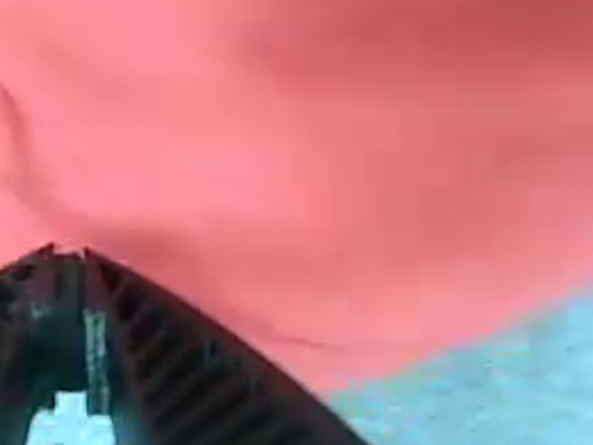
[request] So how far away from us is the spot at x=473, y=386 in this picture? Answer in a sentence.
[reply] The spot at x=473, y=386 lies at roughly 22 centimeters from the camera.
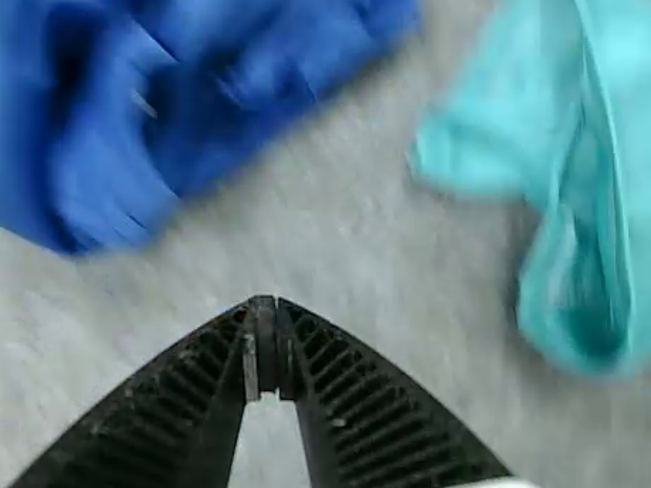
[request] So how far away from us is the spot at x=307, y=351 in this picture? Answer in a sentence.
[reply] The spot at x=307, y=351 lies at roughly 12 centimeters from the camera.
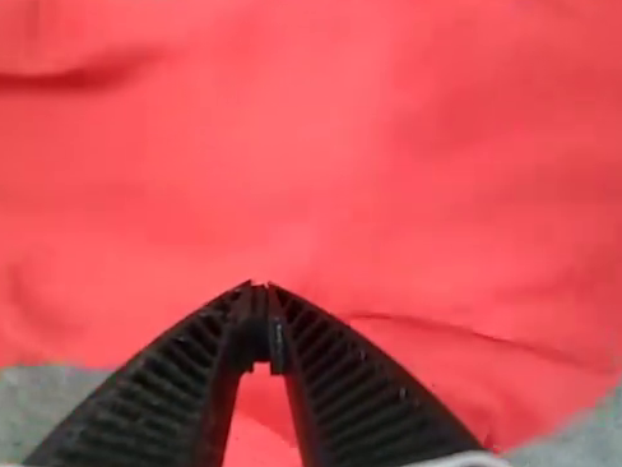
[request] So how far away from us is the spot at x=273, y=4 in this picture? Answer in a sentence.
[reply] The spot at x=273, y=4 lies at roughly 16 centimeters from the camera.
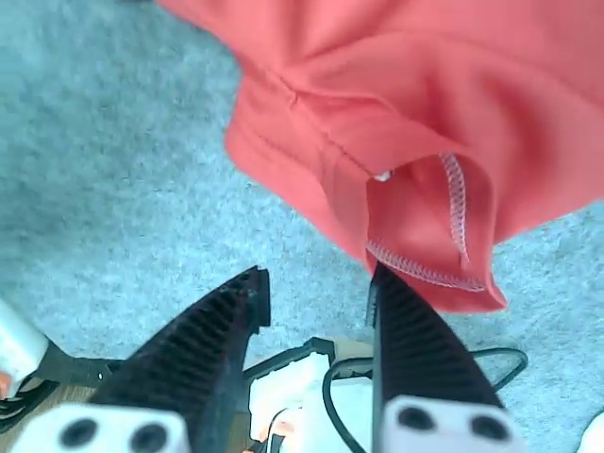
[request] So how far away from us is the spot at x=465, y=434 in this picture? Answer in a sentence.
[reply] The spot at x=465, y=434 lies at roughly 7 centimeters from the camera.
